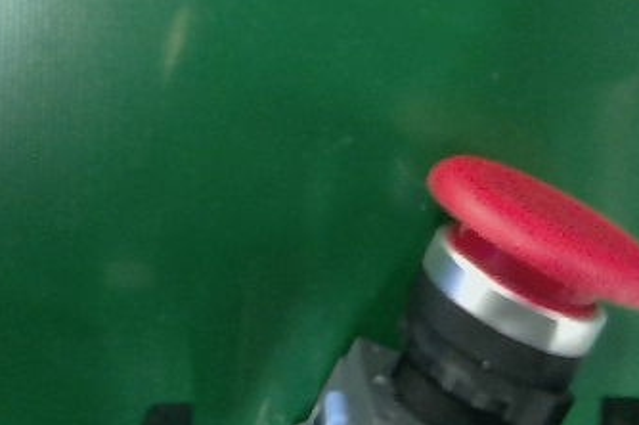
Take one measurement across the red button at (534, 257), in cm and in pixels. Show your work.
Actual span: about 2.0 cm
Edge pixels: (517, 293), (565, 195)
Span in the image = sqrt((565 - 517)^2 + (293 - 195)^2) = 109 px
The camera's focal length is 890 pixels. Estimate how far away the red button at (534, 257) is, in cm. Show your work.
Depth = focal length * actual span / span in the image = 890 * 2.0 / 109 = 16.3 cm
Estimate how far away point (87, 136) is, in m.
0.162
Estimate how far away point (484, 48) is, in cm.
16.5
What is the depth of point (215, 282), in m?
0.170
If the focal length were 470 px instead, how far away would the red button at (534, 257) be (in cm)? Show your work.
Depth = focal length * actual span / span in the image = 470 * 2.0 / 109 = 8.6 cm
